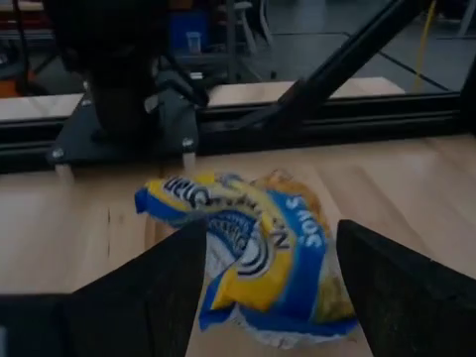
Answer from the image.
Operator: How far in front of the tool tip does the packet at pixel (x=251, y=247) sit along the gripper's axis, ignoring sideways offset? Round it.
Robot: Roughly 1 in.
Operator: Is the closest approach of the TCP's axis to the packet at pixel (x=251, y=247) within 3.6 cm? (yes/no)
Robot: Yes.
